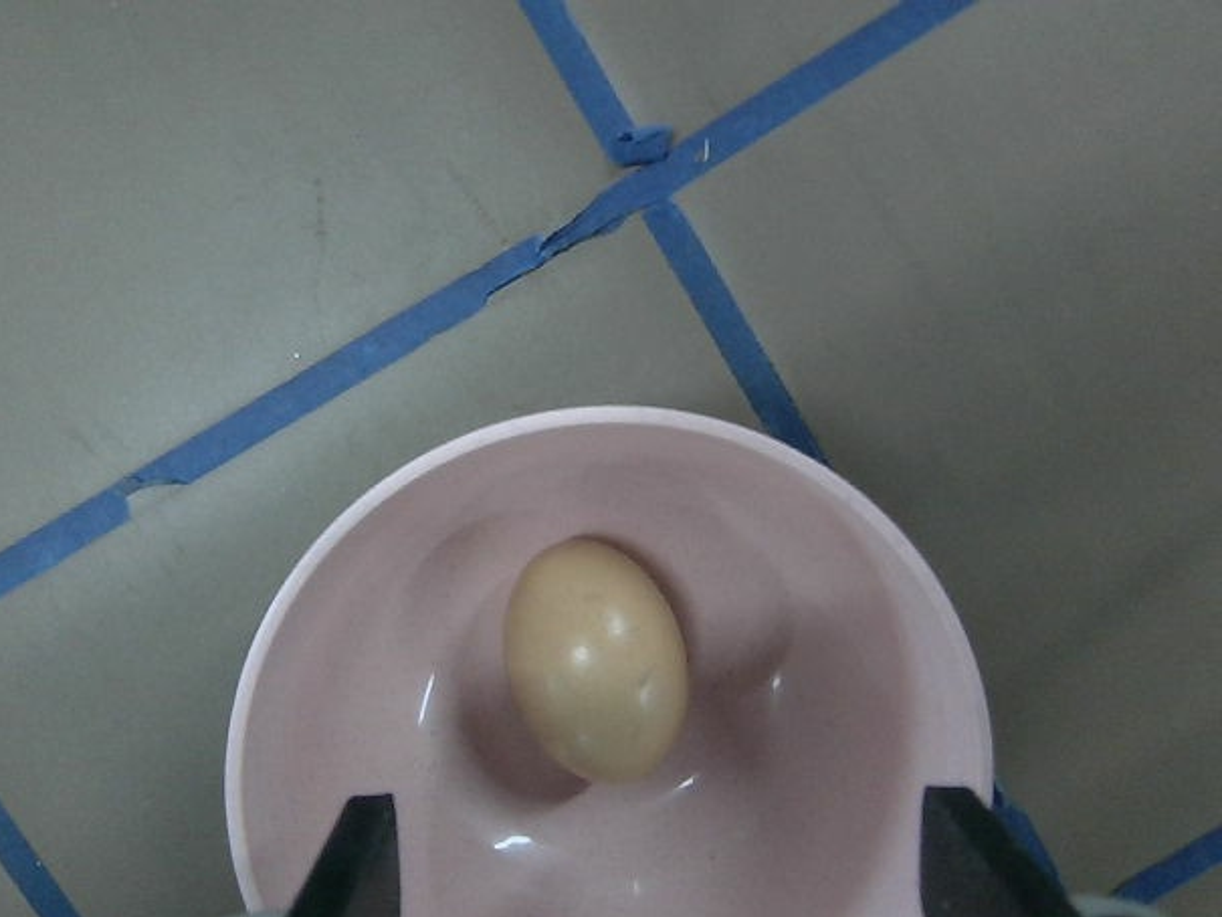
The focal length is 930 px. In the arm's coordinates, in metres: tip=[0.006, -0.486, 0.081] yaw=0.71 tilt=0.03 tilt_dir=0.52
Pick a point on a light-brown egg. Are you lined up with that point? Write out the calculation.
Light-brown egg: pixel (596, 657)
Going straight down, the gripper lands at: (629, 718)
Offset right in the picture ~ -0.007 m
Offset up in the picture ~ 0.014 m
Picture right, in the arm's axes = (cos(yaw), sin(yaw)) = (cos(0.71), sin(0.71)) = (0.758, 0.652)
Picture up, in the arm's axes = (-sin(yaw), cos(yaw)) = (-0.652, 0.758)
Move = offset right * picture right + offset up * picture up = -0.007 * (0.758, 0.652) + 0.014 * (-0.652, 0.758) = (-0.014, 0.006) m
Goal = tip + move = (0.006, -0.486) + (-0.014, 0.006) = (-0.008, -0.480) m
Length of the move = sqrt((-0.014)**2 + 0.006**2) = 0.015 m
Lined up (within 0.02 m)? 0.015 < 0.02, so yes
